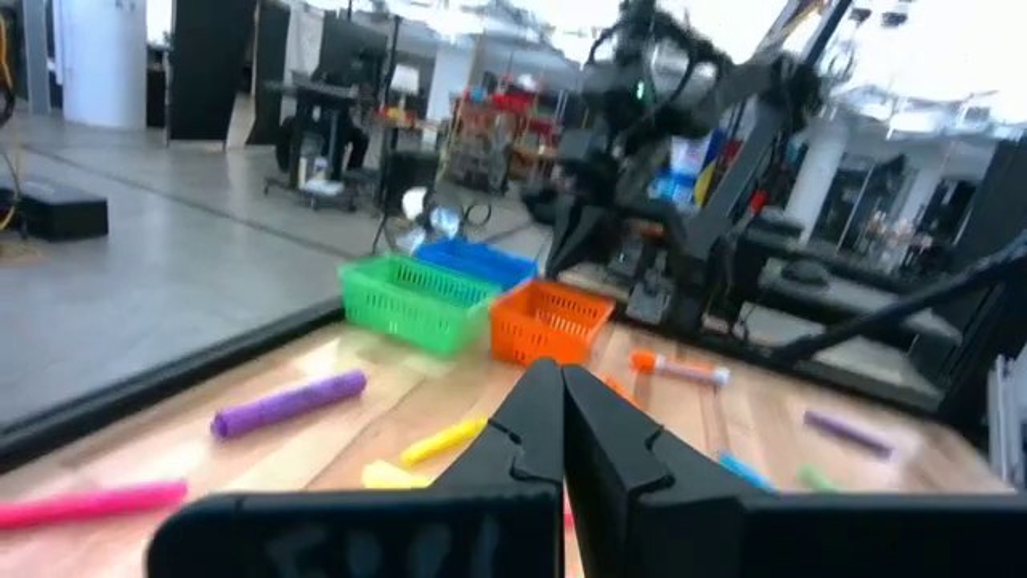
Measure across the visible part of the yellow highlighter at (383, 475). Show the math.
True size ≈ 3.2 cm
Edges: (361, 475), (421, 475)
Apparent size = 421 - 361 = 60 px
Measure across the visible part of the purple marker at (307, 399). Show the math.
True size ≈ 9.0 cm
Edges: (213, 428), (364, 382)
Apparent size = √((364 - 213)² + (428 - 382)²) = 158 px
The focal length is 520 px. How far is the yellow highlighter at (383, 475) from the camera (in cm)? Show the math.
Distance = focal length · true size / apparent size = 520 · 3.2 / 60 = 27.7 cm
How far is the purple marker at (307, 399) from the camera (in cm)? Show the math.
Distance = focal length · true size / apparent size = 520 · 9.0 / 158 = 29.6 cm
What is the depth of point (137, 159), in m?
2.890
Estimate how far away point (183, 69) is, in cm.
260.1
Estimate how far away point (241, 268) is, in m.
2.103
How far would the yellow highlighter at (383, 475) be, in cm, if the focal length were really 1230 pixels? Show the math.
Distance = focal length · true size / apparent size = 1230 · 3.2 / 60 = 65.6 cm
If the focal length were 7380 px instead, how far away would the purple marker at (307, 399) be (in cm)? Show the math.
Distance = focal length · true size / apparent size = 7380 · 9.0 / 158 = 420.4 cm
